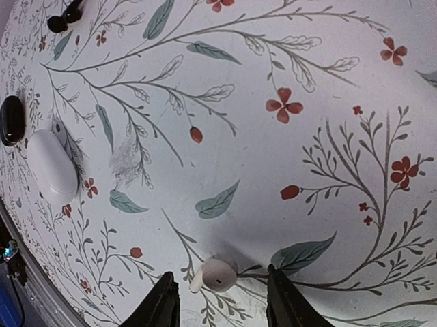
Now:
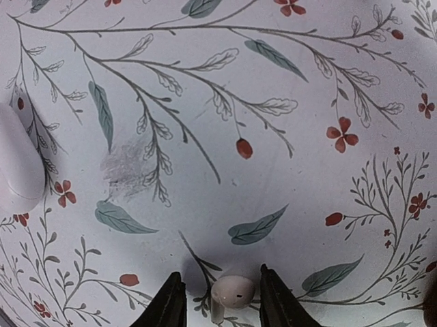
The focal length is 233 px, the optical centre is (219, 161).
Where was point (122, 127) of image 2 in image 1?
[118, 133]
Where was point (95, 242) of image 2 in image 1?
[112, 223]
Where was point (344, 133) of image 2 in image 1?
[285, 103]
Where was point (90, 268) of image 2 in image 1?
[111, 244]
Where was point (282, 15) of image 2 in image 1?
[214, 12]
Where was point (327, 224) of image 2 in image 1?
[283, 198]
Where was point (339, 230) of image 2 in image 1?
[299, 204]
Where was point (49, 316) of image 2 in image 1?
[90, 291]
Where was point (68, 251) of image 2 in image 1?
[97, 233]
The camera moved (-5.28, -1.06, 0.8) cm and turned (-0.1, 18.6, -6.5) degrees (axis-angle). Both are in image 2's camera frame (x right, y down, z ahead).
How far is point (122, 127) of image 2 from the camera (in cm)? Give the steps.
Same point in image 1: (118, 133)
Lens distortion: too large to triangulate
Estimated depth ~ 9.4 cm
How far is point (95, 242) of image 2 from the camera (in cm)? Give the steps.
Same point in image 1: (112, 223)
Lens distortion: too large to triangulate
Estimated depth ~ 10.0 cm
